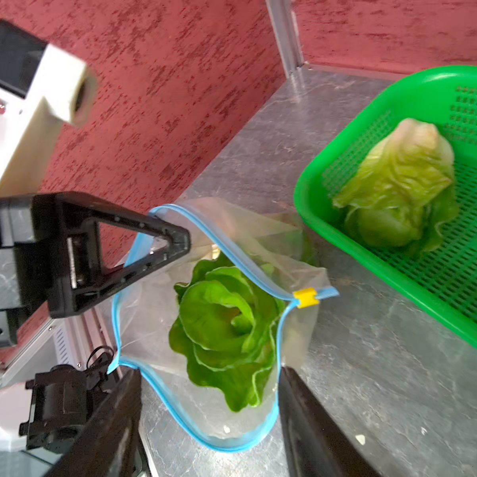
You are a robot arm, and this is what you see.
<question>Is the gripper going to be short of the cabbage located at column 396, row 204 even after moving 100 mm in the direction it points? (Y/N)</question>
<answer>Y.</answer>
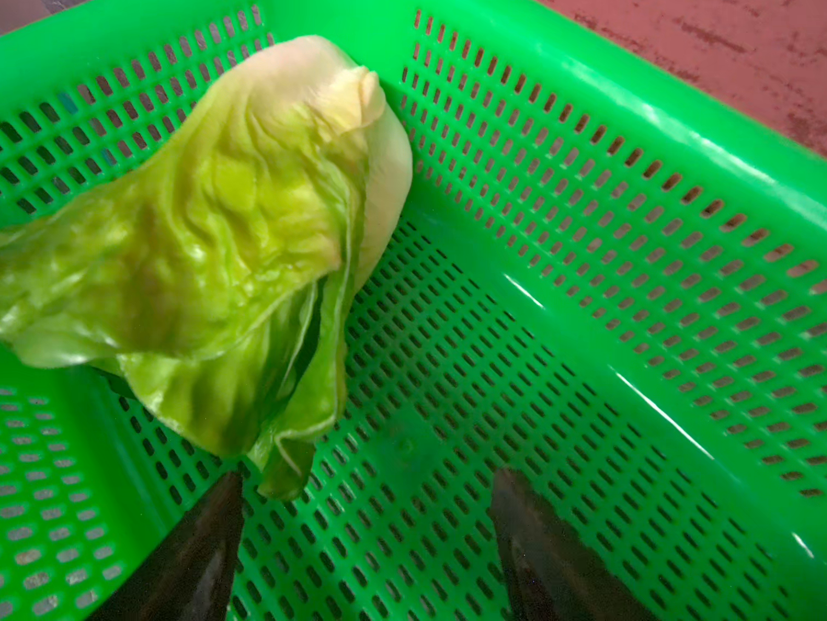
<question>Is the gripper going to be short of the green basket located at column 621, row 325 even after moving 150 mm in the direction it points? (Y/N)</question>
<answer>N.</answer>
